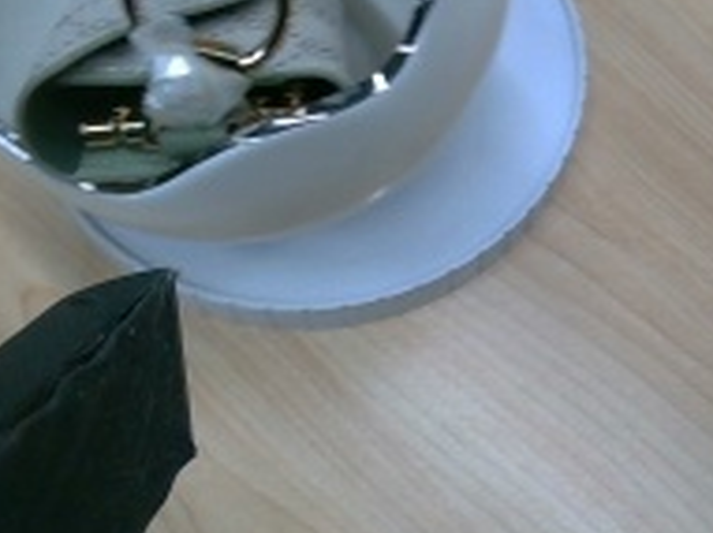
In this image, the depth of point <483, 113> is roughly 24 cm.
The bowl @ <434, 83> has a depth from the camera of 16 cm.
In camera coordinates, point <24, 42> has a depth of 21 cm.
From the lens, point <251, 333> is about 23 cm away.
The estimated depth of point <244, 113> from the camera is 15 cm.
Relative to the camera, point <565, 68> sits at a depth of 24 cm.
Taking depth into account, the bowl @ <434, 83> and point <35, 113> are 8 cm apart.
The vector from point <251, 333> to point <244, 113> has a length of 9 cm.
